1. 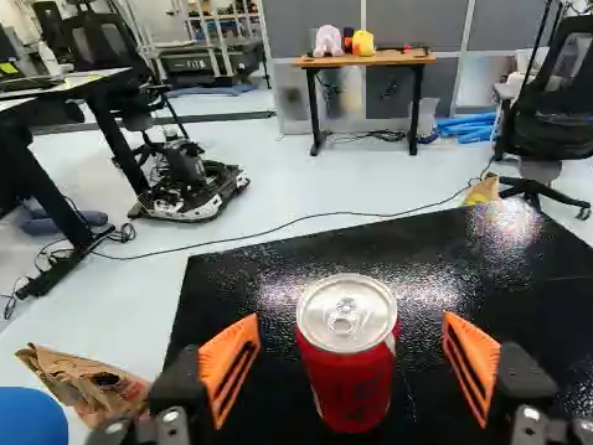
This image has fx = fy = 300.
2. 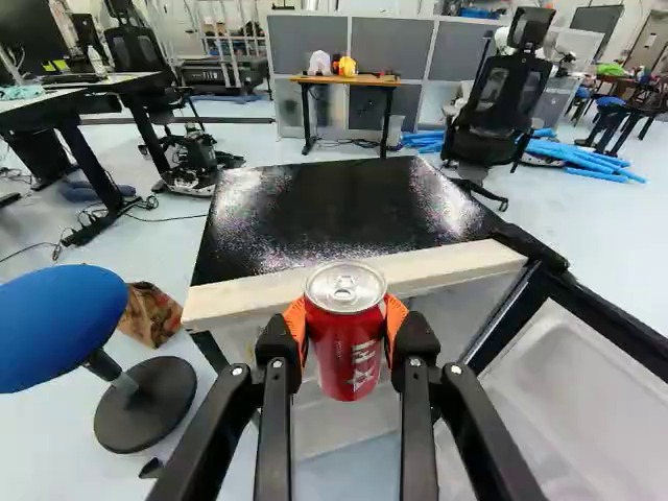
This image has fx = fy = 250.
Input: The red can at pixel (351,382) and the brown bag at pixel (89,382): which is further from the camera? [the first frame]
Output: the brown bag
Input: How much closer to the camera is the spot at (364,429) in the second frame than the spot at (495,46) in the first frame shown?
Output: 165 centimetres
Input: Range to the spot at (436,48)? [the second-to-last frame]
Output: 254 centimetres
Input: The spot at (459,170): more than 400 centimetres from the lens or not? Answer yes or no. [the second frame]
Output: no
